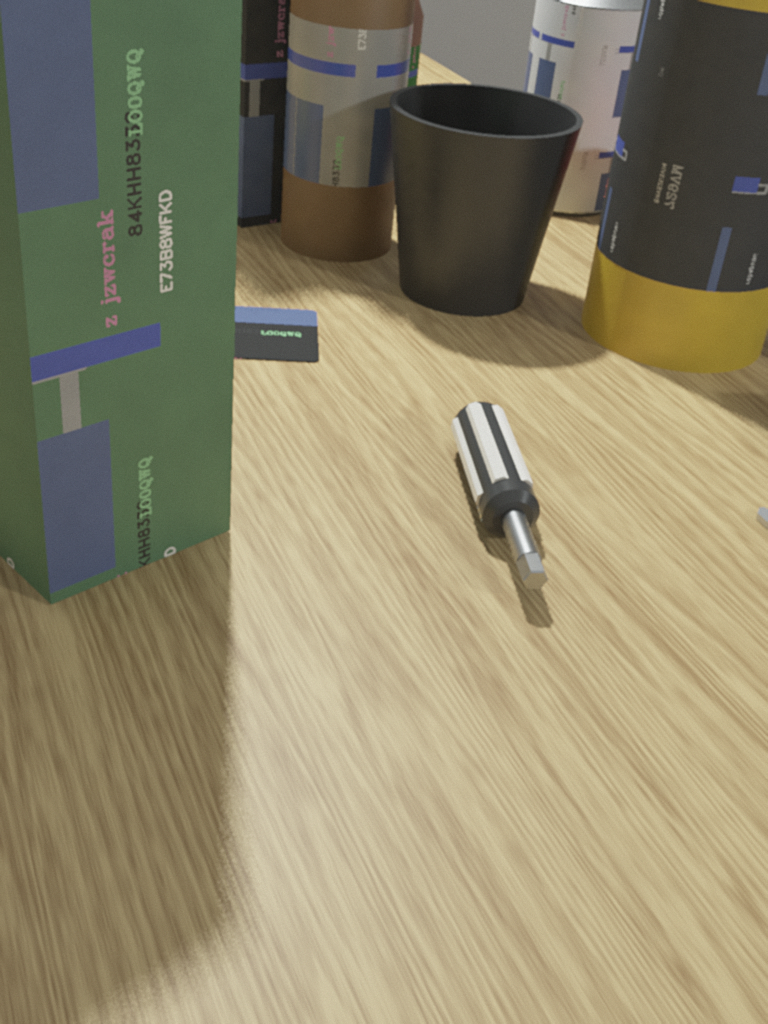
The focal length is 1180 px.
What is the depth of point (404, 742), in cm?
32.7
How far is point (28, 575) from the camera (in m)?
0.367
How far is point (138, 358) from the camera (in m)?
0.340
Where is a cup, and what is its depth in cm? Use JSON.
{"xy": [475, 191], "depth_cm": 52.7}
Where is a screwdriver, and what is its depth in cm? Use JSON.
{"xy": [500, 484], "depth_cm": 40.6}
